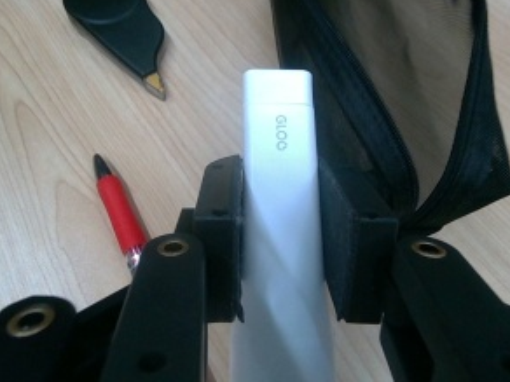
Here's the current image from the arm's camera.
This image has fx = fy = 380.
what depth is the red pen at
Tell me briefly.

167 mm.

